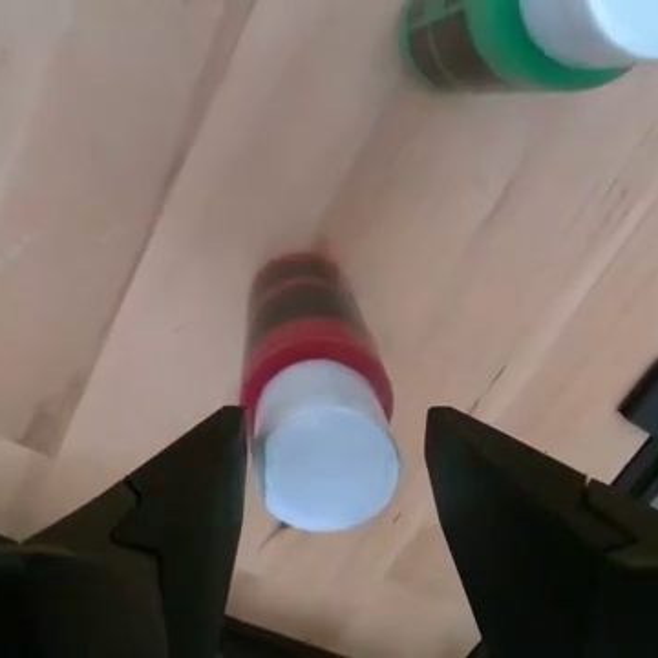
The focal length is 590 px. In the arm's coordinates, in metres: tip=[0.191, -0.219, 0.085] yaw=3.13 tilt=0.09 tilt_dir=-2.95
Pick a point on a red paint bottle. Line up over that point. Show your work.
Red paint bottle: pixel (315, 348)
Spot straight below the gripper: (340, 436)
Gap right in the image ≈ -0.002 m
Gap up in the image ≈ 0.010 m
Image right, in the arm's axes = (cos(yaw), sin(yaw)) = (cos(3.13), sin(3.13)) = (-1.000, 0.012)
Image up, in the arm's axes = (-sin(yaw), cos(yaw)) = (-0.012, -1.000)
Move = gap right * image right + gap up * image up = -0.002 * (-1.000, 0.012) + 0.010 * (-0.012, -1.000) = (0.002, -0.010) m
Goal = tip + move = (0.191, -0.219) + (0.002, -0.010) = (0.193, -0.229) m
Distance to move = sqrt(0.002^2 + (-0.010)^2) = 0.010 m
Already lined up (within 0.02 m)? 0.010 < 0.02, so yes
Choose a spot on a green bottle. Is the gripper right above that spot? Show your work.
Green bottle: pixel (521, 42)
Spot straight below the gripper: (340, 436)
Gap right in the image ≈ 0.032 m
Gap up in the image ≈ 0.067 m
Image right, in the arm's axes = (cos(yaw), sin(yaw)) = (cos(3.13), sin(3.13)) = (-1.000, 0.012)
Image up, in the arm's axes = (-sin(yaw), cos(yaw)) = (-0.012, -1.000)
Move = gap right * image right + gap up * image up = 0.032 * (-1.000, 0.012) + 0.067 * (-0.012, -1.000) = (-0.033, -0.067) m
Goal = tip + move = (0.191, -0.219) + (-0.033, -0.067) = (0.158, -0.286) m
Distance to move = sqrt((-0.033)^2 + (-0.067)^2) = 0.075 m
Lined up (within 0.02 m)? 0.075 >= 0.02, so no
